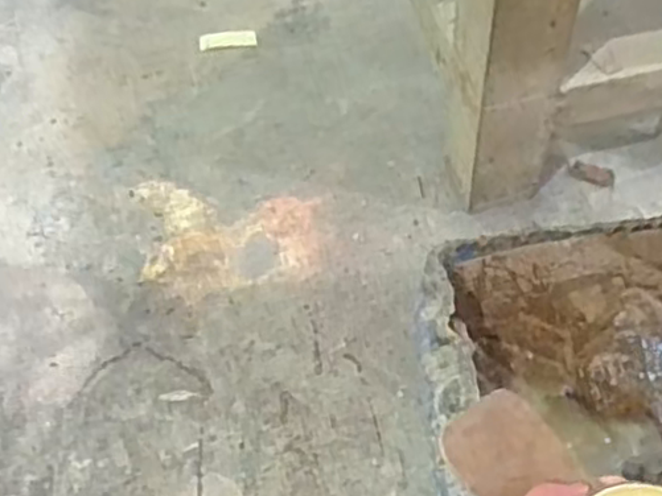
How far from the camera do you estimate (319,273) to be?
2.644ft

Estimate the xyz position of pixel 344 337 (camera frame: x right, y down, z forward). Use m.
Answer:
(0.013, 0.085, 0.763)

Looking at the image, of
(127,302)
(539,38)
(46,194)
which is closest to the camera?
(539,38)

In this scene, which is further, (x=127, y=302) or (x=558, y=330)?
(x=127, y=302)

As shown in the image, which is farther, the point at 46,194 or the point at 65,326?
the point at 46,194

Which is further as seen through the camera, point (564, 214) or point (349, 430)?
point (564, 214)

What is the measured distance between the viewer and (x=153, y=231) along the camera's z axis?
2.778ft

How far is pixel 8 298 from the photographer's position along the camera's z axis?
0.81 m

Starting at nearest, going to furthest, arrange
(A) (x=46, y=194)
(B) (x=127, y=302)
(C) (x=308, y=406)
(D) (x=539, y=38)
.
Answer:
(D) (x=539, y=38), (C) (x=308, y=406), (B) (x=127, y=302), (A) (x=46, y=194)

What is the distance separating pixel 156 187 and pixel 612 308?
48.2cm

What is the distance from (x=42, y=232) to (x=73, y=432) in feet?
0.76

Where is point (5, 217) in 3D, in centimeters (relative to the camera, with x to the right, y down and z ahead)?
(-34.2, -3.2, 86.7)

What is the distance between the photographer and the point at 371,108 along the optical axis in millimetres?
925

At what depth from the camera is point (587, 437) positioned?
2.209ft

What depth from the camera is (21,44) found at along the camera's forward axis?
3.329 feet

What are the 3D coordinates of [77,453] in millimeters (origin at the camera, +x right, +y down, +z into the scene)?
(-225, 182, 711)

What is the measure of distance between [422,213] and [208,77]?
12.33 inches

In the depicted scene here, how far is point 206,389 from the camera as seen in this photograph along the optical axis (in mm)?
741

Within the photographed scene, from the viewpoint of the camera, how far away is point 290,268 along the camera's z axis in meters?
0.81

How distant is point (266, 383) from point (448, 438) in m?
0.30

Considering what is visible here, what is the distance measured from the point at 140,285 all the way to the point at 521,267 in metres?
0.38

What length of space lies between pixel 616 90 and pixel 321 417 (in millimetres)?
392

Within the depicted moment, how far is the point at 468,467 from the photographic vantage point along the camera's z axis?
45.5cm
